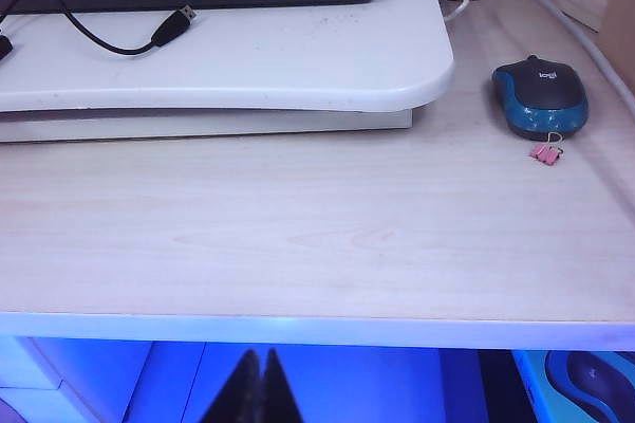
Question: In the left-right direction, how far is the pink clip from the fingers, in millimetres? Answer in JSON. Count right as positive.
Answer: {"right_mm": 167}

Question: Distance, please: fingertips to the blue mouse. (Unit: millimetres) Answer in JSON.
Answer: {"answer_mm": 312}

Question: What's the camera's distance to the pink clip, in millimetres? Answer in JSON.
Answer: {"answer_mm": 332}

